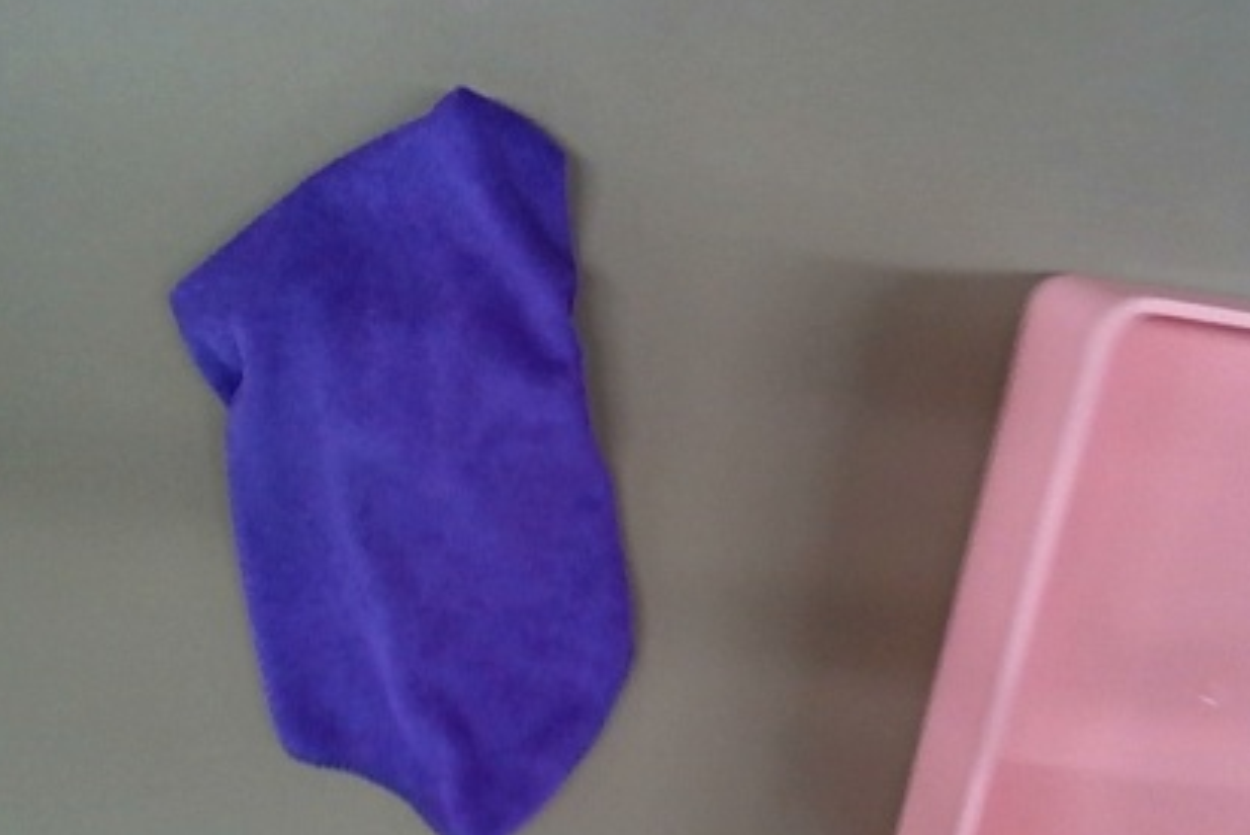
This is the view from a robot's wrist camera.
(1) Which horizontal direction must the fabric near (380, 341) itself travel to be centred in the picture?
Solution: right
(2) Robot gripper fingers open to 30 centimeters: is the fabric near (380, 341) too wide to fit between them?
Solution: no
